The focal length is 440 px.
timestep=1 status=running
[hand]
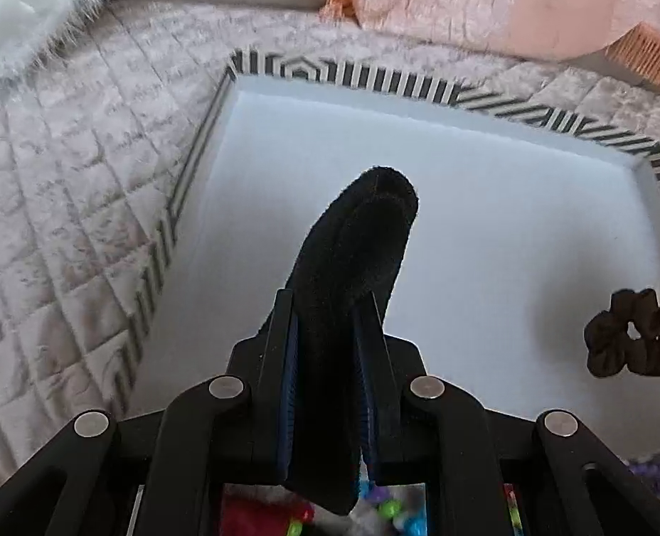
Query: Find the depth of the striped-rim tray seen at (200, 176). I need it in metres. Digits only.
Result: 0.227
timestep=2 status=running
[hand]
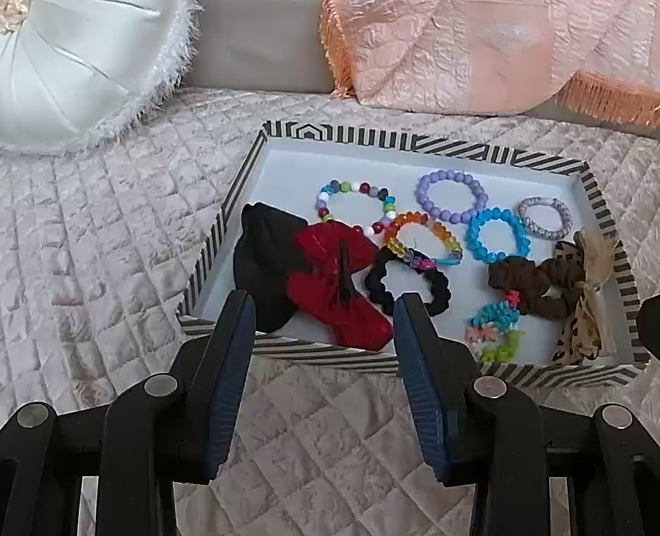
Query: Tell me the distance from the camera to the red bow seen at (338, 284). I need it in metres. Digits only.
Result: 0.293
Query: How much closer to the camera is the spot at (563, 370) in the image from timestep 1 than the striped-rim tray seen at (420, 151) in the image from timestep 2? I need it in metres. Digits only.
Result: 0.192
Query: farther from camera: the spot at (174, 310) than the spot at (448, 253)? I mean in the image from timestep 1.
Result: no
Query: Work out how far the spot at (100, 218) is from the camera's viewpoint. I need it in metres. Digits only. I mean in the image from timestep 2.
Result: 0.374
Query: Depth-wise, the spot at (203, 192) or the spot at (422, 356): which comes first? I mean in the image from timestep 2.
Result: spot at (422, 356)
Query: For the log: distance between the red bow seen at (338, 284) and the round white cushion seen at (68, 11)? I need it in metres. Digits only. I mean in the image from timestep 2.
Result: 0.396
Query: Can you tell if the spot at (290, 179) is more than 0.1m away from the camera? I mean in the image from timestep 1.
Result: yes
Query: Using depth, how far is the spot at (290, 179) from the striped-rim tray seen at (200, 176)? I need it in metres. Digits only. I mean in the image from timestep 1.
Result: 0.051
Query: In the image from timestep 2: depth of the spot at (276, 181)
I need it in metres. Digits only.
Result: 0.402
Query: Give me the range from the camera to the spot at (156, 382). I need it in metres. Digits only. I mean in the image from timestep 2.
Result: 0.080
